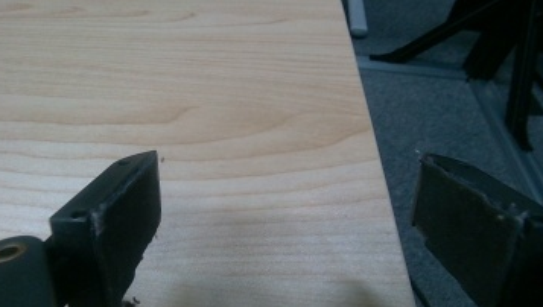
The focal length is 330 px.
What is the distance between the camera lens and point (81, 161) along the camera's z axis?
142 millimetres

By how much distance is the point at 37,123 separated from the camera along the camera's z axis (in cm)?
15.4

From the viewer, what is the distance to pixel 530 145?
3.099ft

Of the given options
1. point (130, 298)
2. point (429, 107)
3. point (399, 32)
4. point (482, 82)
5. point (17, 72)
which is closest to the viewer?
point (130, 298)

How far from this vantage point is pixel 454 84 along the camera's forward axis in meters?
1.098

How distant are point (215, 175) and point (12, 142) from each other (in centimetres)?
9.6

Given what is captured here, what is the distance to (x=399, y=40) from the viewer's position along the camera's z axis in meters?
1.160

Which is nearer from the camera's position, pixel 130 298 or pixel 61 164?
pixel 130 298

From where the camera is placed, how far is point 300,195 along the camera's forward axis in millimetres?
140

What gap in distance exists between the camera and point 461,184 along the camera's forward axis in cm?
7.7

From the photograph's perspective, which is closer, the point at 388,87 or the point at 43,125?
the point at 43,125

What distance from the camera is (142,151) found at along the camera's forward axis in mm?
149

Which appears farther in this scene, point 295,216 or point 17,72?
point 17,72

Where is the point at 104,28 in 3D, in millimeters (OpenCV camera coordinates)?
(-111, -83, 214)

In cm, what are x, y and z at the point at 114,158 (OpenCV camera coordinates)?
(-7.0, 0.2, 14.4)

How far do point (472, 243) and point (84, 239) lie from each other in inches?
3.16

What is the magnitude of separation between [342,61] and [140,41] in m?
0.128

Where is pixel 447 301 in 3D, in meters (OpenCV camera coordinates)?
(0.345, 0.291, 0.660)

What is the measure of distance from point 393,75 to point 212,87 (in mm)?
1044

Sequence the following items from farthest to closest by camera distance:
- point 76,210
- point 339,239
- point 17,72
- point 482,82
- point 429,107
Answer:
point 482,82
point 429,107
point 17,72
point 339,239
point 76,210

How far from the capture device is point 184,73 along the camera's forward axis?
0.616 feet

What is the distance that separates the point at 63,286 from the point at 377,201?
117mm
